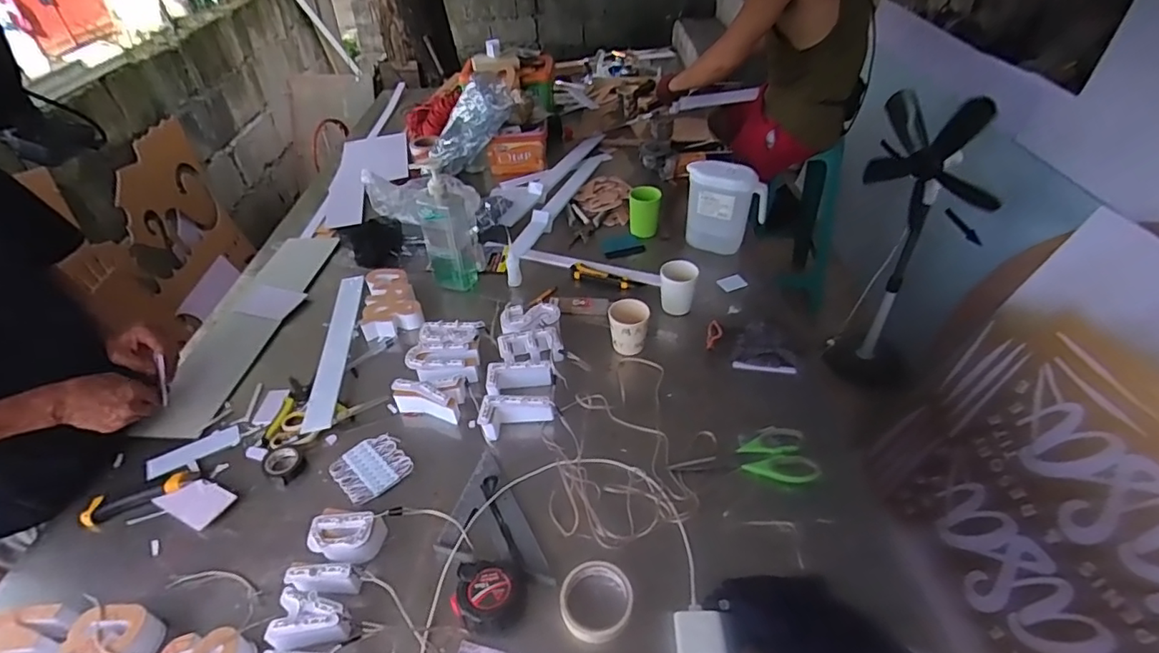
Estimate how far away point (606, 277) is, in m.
1.188
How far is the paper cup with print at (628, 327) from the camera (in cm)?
101.3
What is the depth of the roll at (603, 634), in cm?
67.8
